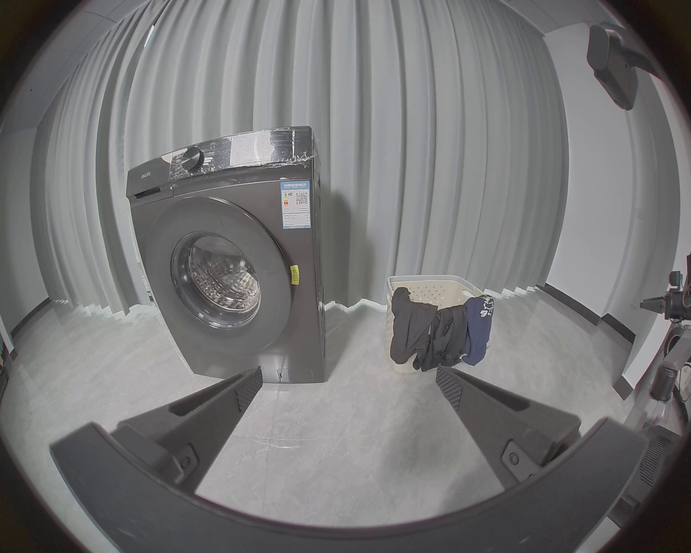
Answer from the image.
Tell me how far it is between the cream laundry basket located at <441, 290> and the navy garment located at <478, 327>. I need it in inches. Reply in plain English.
About 11.5 inches.
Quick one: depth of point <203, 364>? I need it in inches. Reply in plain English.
About 23.8 inches.
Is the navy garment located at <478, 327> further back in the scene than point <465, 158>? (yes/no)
No.
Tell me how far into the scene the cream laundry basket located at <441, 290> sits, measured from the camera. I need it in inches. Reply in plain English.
32.9 inches.
